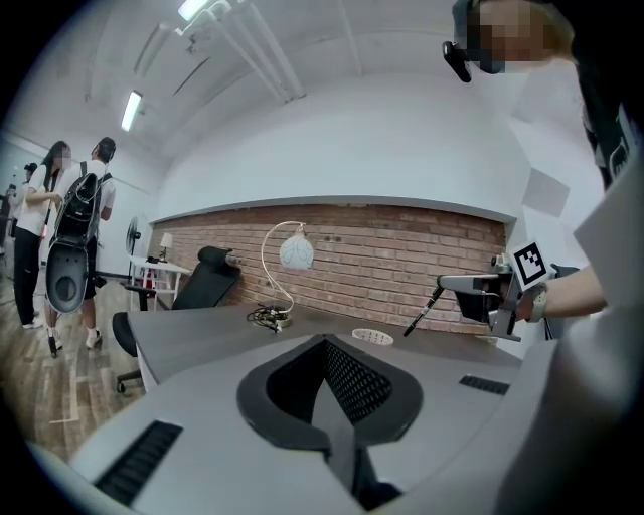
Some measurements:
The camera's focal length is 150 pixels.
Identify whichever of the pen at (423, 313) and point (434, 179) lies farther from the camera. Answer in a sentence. Point (434, 179) is further away.
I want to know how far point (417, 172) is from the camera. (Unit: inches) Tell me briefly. Somewhere near 28.5 inches.
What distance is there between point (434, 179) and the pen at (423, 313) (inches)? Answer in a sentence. The distance is about 32.3 inches.
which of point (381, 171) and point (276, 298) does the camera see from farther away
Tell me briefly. Farther: point (276, 298)
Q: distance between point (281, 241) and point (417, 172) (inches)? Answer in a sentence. My estimate is 39.2 inches.
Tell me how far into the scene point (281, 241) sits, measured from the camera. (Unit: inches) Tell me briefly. About 43.0 inches.
